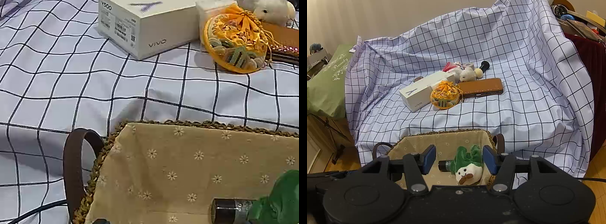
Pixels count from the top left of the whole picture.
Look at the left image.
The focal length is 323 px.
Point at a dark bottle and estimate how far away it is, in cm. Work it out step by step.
Position in the image: (231, 212)
Endpoints: (210, 212), (248, 214)
Size in pixels = √((248 - 210)² + (214 - 212)²) = 38 px
True size ≈ 3.7 cm
Depth = focal length · true size / size in pixels = 323 · 3.7 / 38 = 31.5 cm
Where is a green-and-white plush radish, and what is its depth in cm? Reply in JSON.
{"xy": [295, 204], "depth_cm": 27.2}
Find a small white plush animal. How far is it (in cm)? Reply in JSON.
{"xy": [272, 8], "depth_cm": 41.1}
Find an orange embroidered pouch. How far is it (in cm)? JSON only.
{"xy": [235, 42], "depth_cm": 32.4}
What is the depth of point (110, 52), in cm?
35.7
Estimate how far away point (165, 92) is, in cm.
30.8
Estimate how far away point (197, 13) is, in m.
0.365
